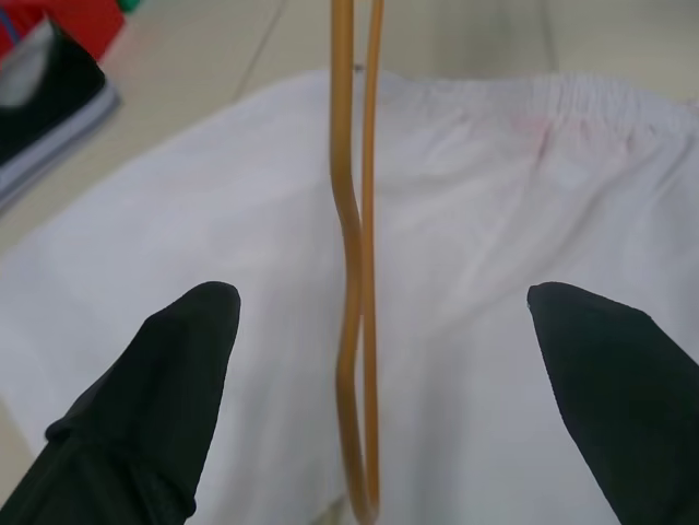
Q: Camera distance of point <622, 118>, in millimetres? Roughly is fine. Spell it out.
A: Two hundred eighty millimetres
Q: Camera-wise, point <289, 361> or point <181, 488>, which is closer?
A: Point <181, 488>
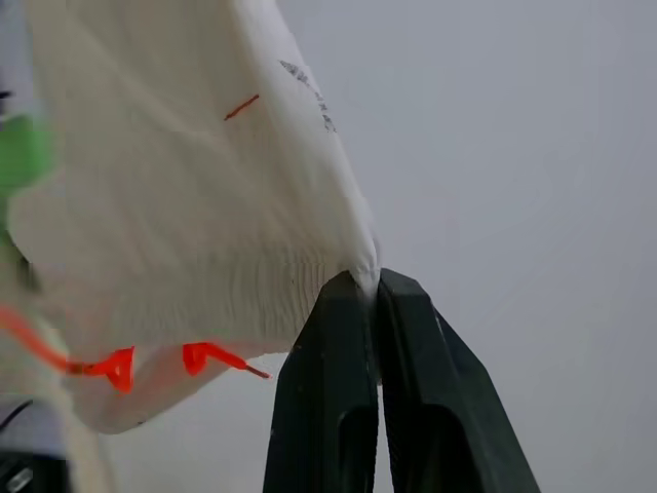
Q: Camera distance of point <325, 210>, in millimetres? Roughly is fine. Spell it out.
A: Eighty-eight millimetres
Q: Camera-wise, point <291, 248> or point <329, 298>, which is closer?
A: Point <329, 298>
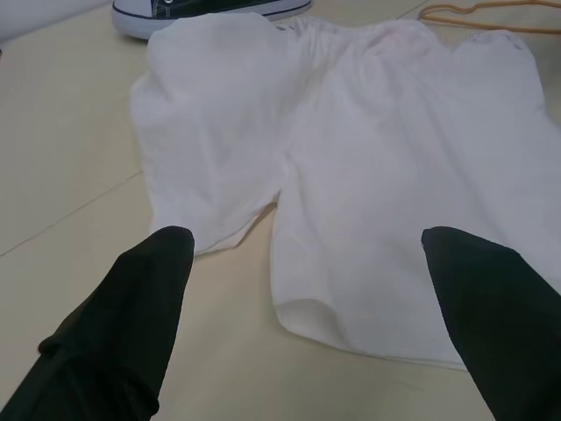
Q: Camera distance of point <302, 175>, in millimetres? Roughly is fine. Spell it out.
A: Two hundred seventy millimetres
Q: Camera-wise, point <173, 313> or point <134, 182>, which is closer?
A: Point <173, 313>
